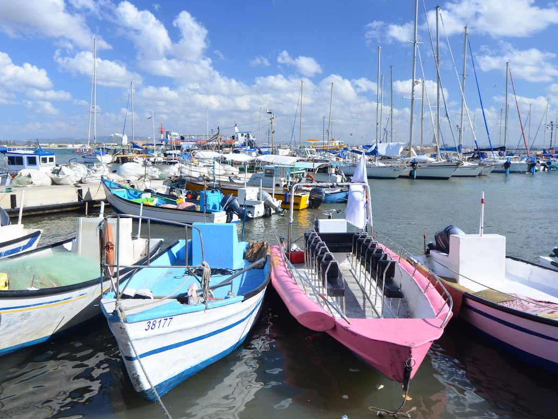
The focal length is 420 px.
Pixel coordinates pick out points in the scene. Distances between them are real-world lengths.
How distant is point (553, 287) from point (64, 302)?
9.99 m

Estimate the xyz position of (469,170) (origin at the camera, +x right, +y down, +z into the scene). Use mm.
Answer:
(27010, -5405, 60881)

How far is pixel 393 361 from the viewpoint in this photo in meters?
5.65

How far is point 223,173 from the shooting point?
1423 inches

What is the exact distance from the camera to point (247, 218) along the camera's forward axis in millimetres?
25032

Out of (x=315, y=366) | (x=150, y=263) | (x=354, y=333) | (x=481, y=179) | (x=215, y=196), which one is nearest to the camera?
(x=354, y=333)

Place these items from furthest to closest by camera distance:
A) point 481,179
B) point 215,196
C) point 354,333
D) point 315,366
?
point 481,179 > point 215,196 > point 315,366 > point 354,333

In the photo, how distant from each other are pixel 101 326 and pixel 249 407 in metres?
4.25

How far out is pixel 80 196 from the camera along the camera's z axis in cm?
2632

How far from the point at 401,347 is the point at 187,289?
13.6ft

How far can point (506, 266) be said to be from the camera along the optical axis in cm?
1025

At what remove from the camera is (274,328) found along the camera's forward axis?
905 centimetres

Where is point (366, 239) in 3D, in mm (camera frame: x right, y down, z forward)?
(2048, 719, 9974)

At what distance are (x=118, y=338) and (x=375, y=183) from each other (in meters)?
49.8

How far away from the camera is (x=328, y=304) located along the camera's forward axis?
6809 mm

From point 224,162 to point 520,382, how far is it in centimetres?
4362

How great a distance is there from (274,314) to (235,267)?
1.44 m

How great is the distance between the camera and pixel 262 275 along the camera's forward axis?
10029 millimetres

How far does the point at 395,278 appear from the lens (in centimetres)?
912

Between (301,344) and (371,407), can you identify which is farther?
(301,344)

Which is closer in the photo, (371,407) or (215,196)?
(371,407)

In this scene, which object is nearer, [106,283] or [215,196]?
[106,283]

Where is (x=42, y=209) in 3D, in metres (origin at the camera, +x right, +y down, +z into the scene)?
(-13.84, 0.00, 24.42)
